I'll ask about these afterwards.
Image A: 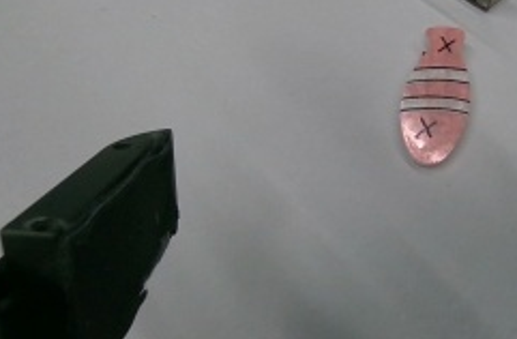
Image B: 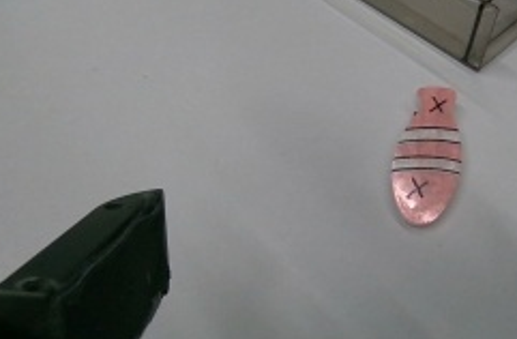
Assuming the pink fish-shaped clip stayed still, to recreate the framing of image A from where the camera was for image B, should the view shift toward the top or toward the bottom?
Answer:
toward the bottom
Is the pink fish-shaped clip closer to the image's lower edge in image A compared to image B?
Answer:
no
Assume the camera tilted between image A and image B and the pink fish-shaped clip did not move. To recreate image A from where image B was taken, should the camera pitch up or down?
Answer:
down
